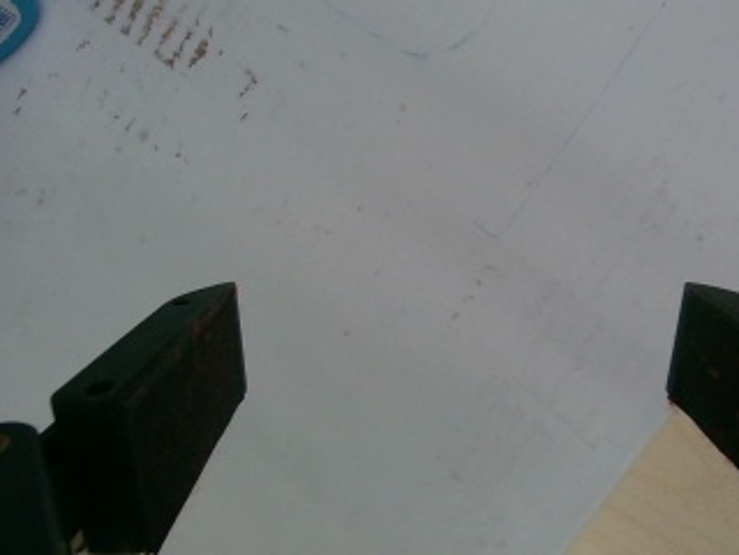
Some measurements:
the depth at the point at (444,31)?
263 millimeters
From this vantage point, how far off is the point at (402,484)?
260 millimeters
what depth is the point at (684,119) at
243 millimeters
Depth of the point at (287,274) from the viewer?
273 millimeters
